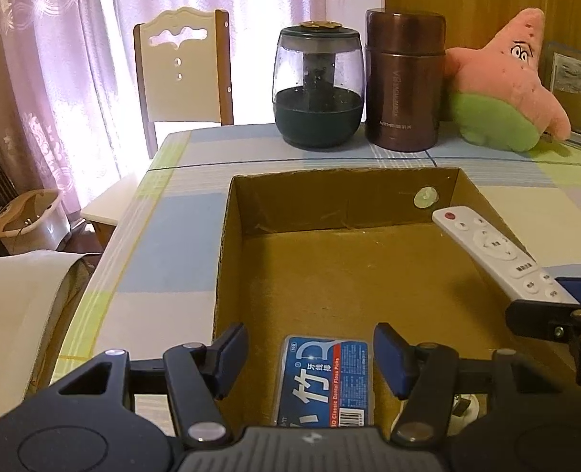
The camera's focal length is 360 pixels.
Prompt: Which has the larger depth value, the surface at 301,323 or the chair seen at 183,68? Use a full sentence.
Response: For the surface at 301,323 versus the chair seen at 183,68, the deeper object is the chair seen at 183,68.

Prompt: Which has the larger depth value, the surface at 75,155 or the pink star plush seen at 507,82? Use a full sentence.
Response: For the surface at 75,155 versus the pink star plush seen at 507,82, the deeper object is the surface at 75,155.

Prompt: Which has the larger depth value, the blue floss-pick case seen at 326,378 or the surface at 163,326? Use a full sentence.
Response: For the blue floss-pick case seen at 326,378 versus the surface at 163,326, the deeper object is the surface at 163,326.

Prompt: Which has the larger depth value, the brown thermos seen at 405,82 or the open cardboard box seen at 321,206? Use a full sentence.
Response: For the brown thermos seen at 405,82 versus the open cardboard box seen at 321,206, the deeper object is the brown thermos.

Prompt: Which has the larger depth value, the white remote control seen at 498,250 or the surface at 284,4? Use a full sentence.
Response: For the white remote control seen at 498,250 versus the surface at 284,4, the deeper object is the surface at 284,4.

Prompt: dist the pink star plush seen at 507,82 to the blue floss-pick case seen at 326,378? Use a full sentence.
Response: As the crow flies, the pink star plush seen at 507,82 to the blue floss-pick case seen at 326,378 is 44.9 cm.

